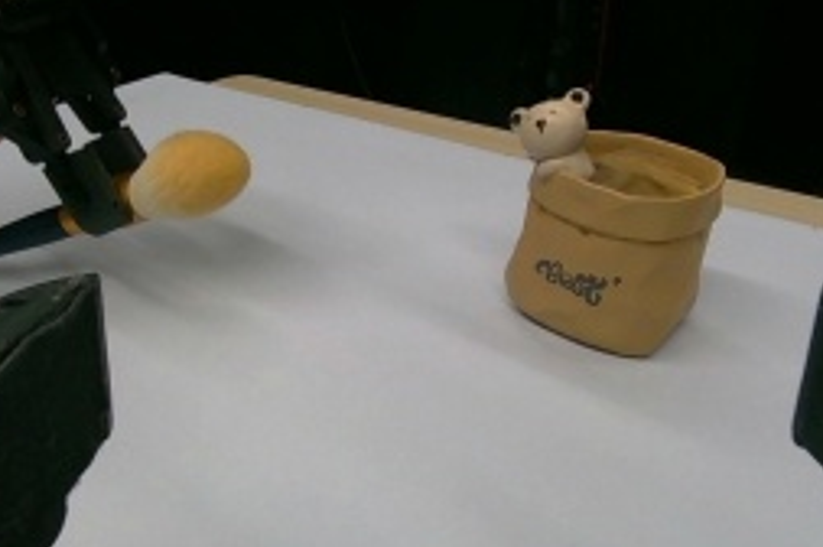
1. Suppose a toy car drives from the tan bag-shaped pot located at (x=603, y=271) straight to the photo's left side. Does it have to cross the middle of the photo?
Yes.
2. Between saying the tan bag-shaped pot located at (x=603, y=271) is on the photo's right and saying it is on the photo's left, which is the mistake, the first or the second?
The second.
